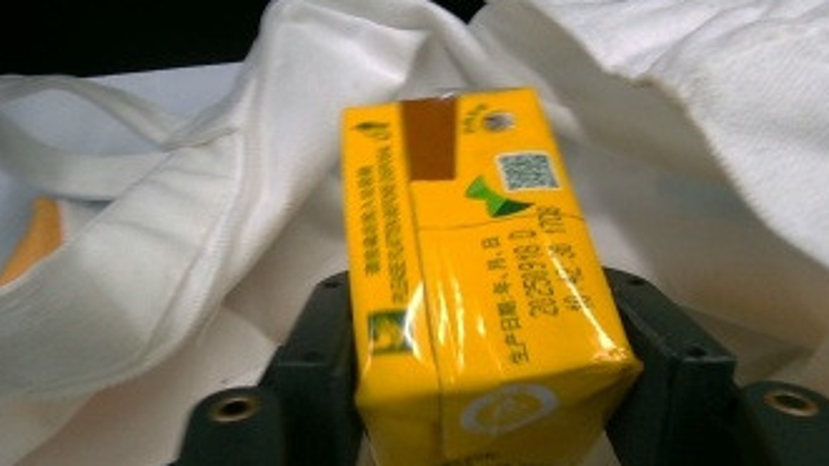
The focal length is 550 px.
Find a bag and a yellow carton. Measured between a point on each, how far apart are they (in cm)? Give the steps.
Bag: pixel (752, 93), depth ≈ 8.0 cm
Yellow carton: pixel (502, 367), depth ≈ 6.6 cm
Offset in the image plane ≈ 5.4 cm
Depth offset = 8.0 - 6.6 = 1.4 cm
Straight-line distance = √(offset in the image plane² + depth offset²) = √(5.4² + 1.4²) = 5.6 cm
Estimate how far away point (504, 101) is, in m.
0.091
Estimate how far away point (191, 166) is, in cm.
15.2
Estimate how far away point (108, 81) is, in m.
0.291
